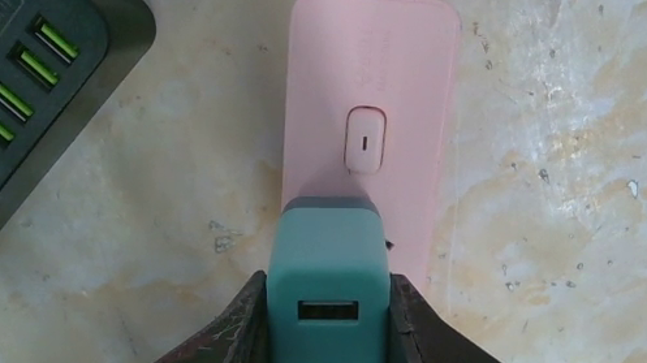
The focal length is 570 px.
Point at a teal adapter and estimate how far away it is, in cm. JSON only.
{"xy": [330, 271], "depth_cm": 11.6}
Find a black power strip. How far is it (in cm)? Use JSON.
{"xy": [12, 34], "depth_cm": 14.3}
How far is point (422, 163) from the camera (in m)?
0.154
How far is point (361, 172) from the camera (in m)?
0.155
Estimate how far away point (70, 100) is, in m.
0.150
